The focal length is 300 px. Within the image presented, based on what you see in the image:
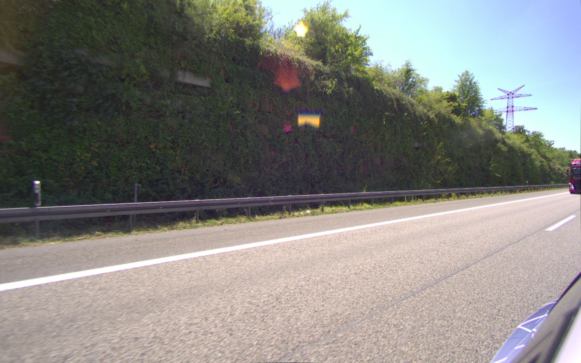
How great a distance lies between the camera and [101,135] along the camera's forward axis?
1059 centimetres

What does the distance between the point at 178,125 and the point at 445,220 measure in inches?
428

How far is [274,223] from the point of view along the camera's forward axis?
32.3ft

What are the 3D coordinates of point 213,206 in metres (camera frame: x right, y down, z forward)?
(-2.36, 0.89, 9.74)

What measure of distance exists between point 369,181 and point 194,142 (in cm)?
1224

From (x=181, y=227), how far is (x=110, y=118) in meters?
5.29

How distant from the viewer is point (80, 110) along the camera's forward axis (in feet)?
34.2

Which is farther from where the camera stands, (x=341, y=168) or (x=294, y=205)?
(x=341, y=168)

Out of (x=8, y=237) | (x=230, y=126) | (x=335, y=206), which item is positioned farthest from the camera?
(x=335, y=206)

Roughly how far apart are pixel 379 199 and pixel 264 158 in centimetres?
850

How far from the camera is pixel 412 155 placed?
25148 millimetres

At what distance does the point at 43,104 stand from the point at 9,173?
2314 mm

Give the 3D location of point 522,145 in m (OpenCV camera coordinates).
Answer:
(38.34, -5.06, 48.89)

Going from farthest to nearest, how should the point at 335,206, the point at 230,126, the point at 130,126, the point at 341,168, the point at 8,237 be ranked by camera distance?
the point at 341,168 → the point at 335,206 → the point at 230,126 → the point at 130,126 → the point at 8,237

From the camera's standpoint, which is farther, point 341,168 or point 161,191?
point 341,168

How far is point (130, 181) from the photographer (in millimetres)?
10832

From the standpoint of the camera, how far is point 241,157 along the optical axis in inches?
548

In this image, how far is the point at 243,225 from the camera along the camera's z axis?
942 cm

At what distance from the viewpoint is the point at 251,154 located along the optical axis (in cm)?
1451

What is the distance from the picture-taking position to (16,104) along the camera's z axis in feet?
30.3

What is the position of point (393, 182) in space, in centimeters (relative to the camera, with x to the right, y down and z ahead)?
(777, 30, 2184)

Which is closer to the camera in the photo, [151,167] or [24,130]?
[24,130]

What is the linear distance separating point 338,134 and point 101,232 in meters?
14.7
